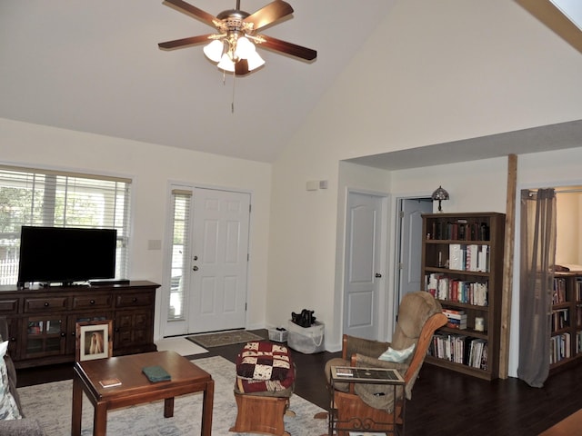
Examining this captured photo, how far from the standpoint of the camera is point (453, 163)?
5180 millimetres

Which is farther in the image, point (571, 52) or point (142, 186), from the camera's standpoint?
point (142, 186)

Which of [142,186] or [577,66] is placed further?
[142,186]

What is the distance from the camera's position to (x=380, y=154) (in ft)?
16.2

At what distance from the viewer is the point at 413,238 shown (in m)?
6.09

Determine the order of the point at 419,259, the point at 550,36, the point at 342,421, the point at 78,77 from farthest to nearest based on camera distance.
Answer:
the point at 419,259
the point at 78,77
the point at 550,36
the point at 342,421

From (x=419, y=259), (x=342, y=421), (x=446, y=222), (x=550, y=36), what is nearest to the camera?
(x=342, y=421)

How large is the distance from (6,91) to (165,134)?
169 centimetres

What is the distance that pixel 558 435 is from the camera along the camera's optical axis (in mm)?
1971

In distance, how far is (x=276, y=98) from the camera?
17.4ft

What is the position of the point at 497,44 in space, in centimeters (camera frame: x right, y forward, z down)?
(184, 378, -154)

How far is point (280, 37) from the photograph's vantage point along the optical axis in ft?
14.9

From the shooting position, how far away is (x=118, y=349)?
15.2 feet

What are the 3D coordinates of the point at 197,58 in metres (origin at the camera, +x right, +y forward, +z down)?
(-0.98, 4.47, -1.67)

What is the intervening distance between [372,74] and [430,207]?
2.33 m

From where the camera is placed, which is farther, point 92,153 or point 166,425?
point 92,153

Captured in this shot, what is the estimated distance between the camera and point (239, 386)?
118 inches

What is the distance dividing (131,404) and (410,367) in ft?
5.92

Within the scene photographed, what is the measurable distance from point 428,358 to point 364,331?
3.24 ft

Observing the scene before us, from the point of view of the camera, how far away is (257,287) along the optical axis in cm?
640

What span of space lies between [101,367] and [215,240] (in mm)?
3213

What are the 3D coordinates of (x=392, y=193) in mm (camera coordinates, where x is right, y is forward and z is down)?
(1412, 5938, -336)

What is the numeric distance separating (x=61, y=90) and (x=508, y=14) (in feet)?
14.2
